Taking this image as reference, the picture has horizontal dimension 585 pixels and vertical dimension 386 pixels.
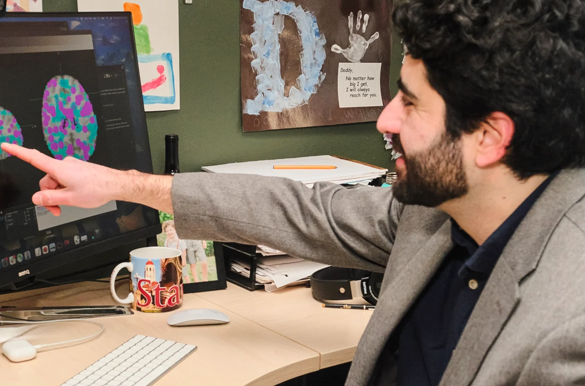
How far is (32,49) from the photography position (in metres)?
1.31

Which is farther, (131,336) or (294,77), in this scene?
(294,77)

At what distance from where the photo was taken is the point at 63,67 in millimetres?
1372

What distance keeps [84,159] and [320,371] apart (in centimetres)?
114

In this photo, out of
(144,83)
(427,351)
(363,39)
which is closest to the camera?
(427,351)

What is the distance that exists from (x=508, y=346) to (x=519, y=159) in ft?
0.84

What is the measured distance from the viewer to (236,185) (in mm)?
1348

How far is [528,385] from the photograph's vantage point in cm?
83

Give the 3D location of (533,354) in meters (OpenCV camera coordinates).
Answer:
(0.26, 0.18, 0.84)

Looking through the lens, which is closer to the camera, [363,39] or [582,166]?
[582,166]

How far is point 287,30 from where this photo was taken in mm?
2001

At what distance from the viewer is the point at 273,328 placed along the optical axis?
4.76ft

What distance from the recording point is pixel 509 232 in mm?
1029

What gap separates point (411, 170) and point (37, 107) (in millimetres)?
678

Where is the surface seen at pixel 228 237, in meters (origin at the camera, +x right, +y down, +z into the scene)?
(-0.12, 0.08, 1.34)

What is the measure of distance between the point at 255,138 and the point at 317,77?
0.26 meters

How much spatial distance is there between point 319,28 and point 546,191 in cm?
119

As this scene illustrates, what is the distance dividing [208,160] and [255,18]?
379mm

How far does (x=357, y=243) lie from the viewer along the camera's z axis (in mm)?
1352

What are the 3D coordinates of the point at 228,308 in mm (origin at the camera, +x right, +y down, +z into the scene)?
(-135, 241, 1550)

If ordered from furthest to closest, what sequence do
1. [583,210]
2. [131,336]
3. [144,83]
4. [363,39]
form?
[363,39] > [144,83] > [131,336] > [583,210]

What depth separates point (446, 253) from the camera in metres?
1.16

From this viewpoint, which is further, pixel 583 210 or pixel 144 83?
pixel 144 83
